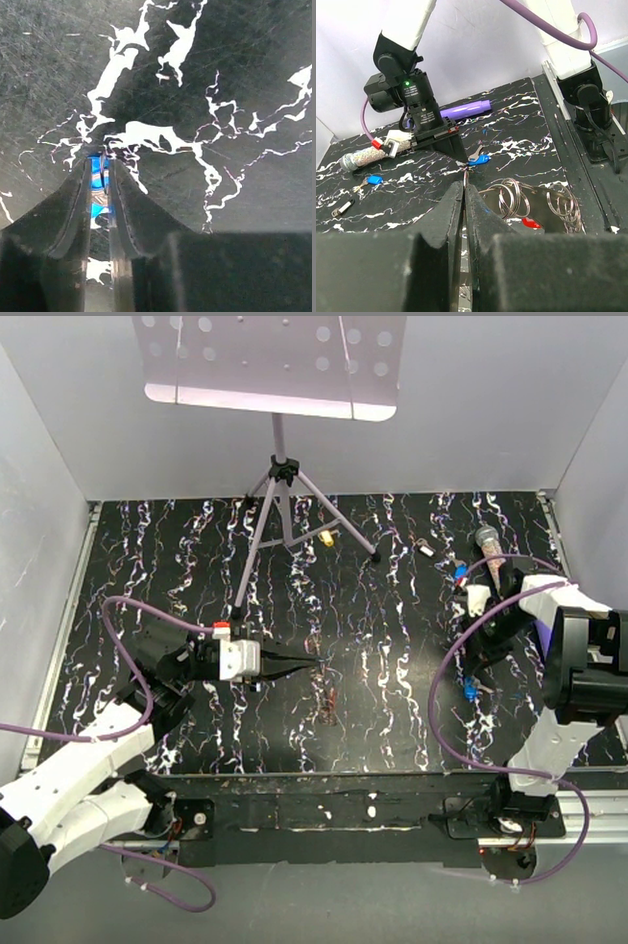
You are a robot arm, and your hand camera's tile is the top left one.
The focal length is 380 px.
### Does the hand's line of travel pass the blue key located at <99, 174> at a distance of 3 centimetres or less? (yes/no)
yes

